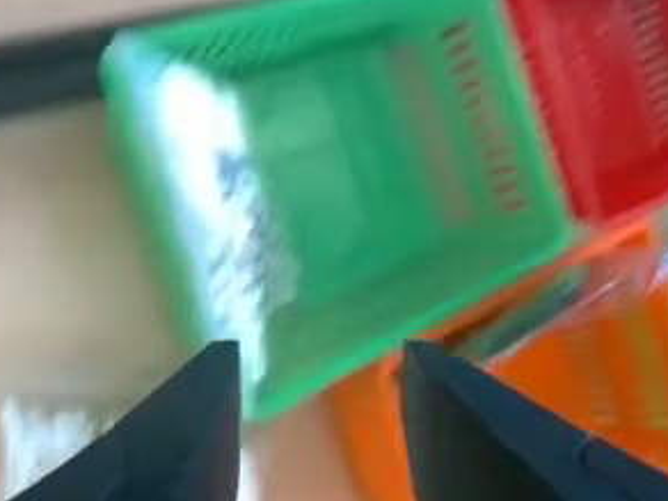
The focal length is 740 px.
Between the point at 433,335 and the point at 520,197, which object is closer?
the point at 433,335

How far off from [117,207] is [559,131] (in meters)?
0.17

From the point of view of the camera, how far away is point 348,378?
26.0 cm

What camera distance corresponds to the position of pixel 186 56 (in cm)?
23.2

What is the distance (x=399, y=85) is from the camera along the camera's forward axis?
308 mm

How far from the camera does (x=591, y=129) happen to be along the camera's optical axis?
0.38 metres

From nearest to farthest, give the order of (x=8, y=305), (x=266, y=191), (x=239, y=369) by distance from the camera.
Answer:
(x=239, y=369), (x=8, y=305), (x=266, y=191)

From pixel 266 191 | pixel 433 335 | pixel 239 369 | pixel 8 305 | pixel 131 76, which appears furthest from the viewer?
pixel 266 191

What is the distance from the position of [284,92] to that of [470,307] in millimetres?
106

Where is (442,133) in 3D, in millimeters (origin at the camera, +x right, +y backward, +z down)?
(43, -304, -47)

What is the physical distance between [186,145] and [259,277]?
42mm

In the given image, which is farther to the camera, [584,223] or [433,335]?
[584,223]

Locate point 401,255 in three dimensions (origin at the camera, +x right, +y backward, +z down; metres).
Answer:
(0.027, -0.307, 0.002)

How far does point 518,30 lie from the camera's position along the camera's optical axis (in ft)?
0.96

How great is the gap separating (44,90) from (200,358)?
0.540 ft

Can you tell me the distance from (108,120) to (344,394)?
0.421 ft

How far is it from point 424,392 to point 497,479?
2.1 cm

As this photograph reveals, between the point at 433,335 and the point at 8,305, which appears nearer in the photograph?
the point at 8,305

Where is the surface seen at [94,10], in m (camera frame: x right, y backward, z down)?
(-0.083, -0.249, -0.083)

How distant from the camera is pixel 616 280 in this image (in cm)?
26.2

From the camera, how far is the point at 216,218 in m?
0.20

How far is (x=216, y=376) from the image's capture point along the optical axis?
8.9 centimetres

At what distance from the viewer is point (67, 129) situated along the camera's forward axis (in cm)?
24.1
